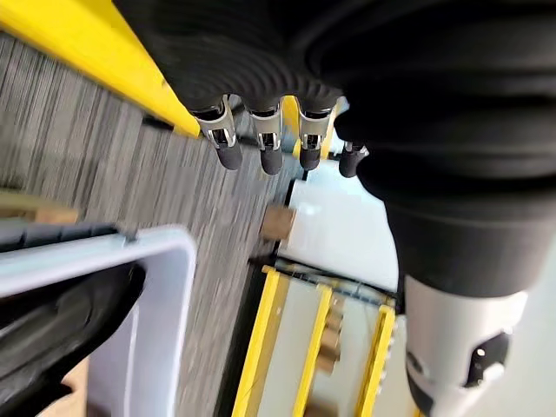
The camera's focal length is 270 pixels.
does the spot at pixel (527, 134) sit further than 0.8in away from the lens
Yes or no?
Yes.
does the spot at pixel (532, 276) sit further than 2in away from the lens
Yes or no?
Yes.
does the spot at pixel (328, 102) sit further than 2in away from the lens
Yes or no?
Yes.
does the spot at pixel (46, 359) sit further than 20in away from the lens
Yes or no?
No.
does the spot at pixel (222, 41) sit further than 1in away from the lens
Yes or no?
Yes.
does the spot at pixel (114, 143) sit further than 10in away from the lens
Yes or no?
Yes.
